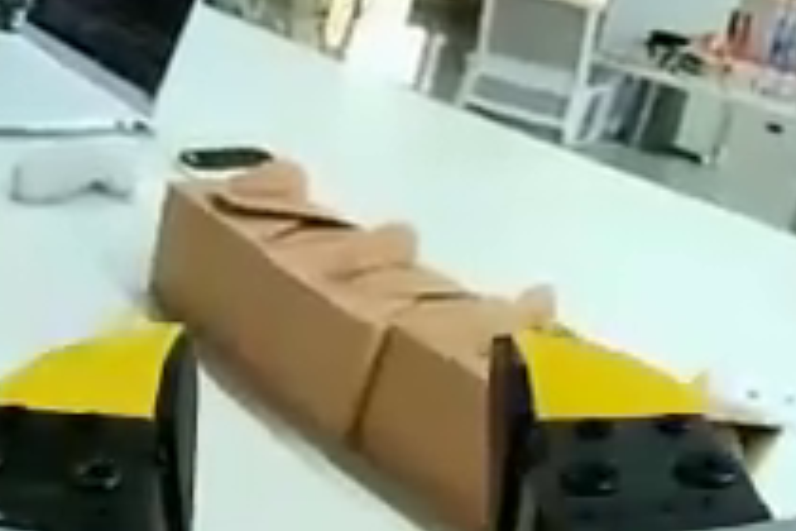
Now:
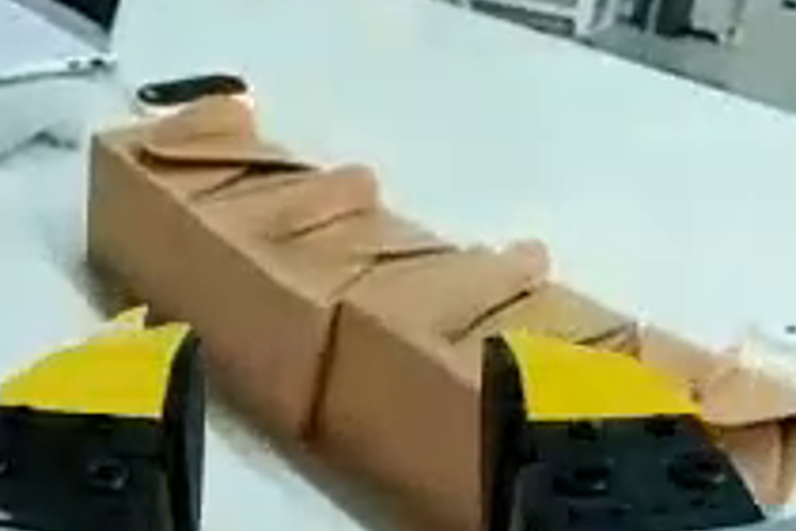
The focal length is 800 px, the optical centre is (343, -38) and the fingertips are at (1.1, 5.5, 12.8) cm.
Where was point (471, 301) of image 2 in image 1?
[495, 332]
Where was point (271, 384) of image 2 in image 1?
[321, 397]
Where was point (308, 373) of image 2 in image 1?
[358, 386]
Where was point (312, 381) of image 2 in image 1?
[360, 393]
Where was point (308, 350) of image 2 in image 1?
[361, 366]
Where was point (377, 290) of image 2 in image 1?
[418, 320]
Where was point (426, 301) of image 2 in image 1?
[458, 329]
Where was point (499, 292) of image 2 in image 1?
[516, 327]
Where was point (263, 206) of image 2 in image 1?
[320, 252]
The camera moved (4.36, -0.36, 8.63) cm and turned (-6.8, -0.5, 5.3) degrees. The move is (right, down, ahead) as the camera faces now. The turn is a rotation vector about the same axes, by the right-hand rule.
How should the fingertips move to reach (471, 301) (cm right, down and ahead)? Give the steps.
Match in image 1: (495, 332)
Lens distortion: too large to triangulate
Estimated depth ≈ 30.4 cm
Right of the camera ≈ 5.2 cm
Down from the camera ≈ 13.9 cm
Offset = (right, down, depth) - fingertips = (5.2, 13.9, 30.4) - (1.1, 5.5, 12.8) = (4.1, 8.4, 17.6) cm
Would the fingertips close on that exact spot? no
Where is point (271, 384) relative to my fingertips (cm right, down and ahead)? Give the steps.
Match in image 1: (321, 397)
Lens distortion: too large to triangulate
Estimated depth ≈ 32.0 cm
Right of the camera ≈ -3.3 cm
Down from the camera ≈ 18.8 cm
Offset = (right, down, depth) - fingertips = (-3.3, 18.8, 32.0) - (1.1, 5.5, 12.8) = (-4.4, 13.3, 19.2) cm
Would the fingertips close on that exact spot? no
